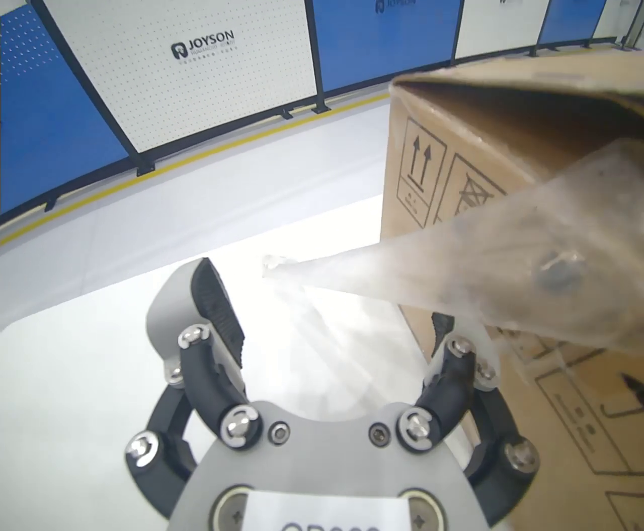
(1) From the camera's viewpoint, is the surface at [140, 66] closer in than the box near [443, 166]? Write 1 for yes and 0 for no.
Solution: 0
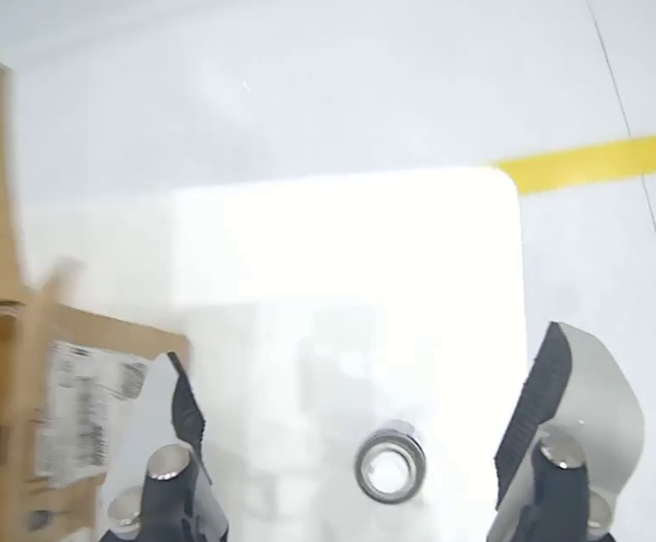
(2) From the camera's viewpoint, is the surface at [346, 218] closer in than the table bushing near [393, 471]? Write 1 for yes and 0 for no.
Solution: 0
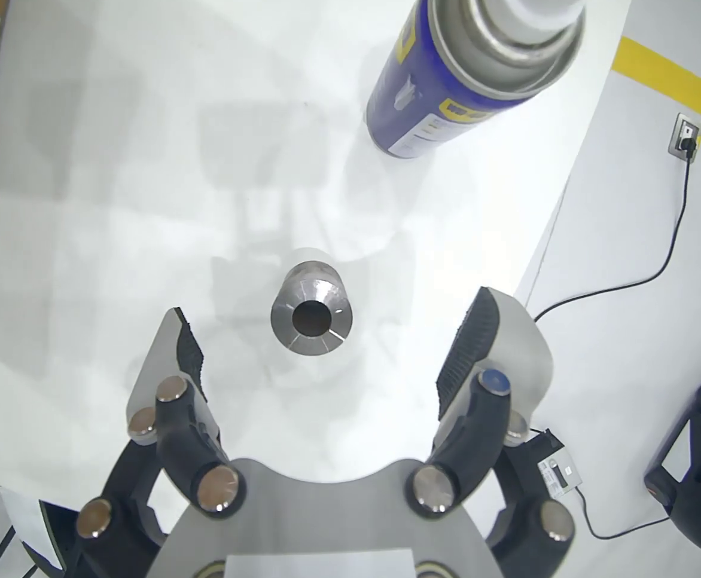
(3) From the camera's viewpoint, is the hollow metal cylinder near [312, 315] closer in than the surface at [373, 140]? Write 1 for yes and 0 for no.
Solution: 1
